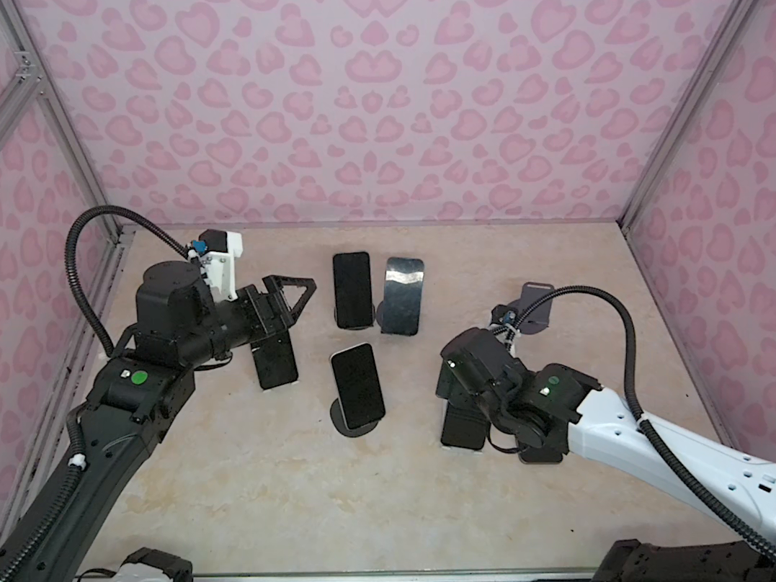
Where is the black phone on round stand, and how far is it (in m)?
(355, 370), 0.837 m
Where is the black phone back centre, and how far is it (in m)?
(352, 274), 0.995 m
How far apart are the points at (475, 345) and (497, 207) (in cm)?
70.5
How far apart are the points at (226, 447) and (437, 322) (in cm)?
45.7
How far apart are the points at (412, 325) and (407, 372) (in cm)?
8.9
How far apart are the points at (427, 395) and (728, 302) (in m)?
0.571
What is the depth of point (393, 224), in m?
1.251
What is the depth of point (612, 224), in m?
1.247
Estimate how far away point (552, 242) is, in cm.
120.9
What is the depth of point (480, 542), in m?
0.812
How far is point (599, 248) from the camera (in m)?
1.199
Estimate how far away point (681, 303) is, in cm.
110.8
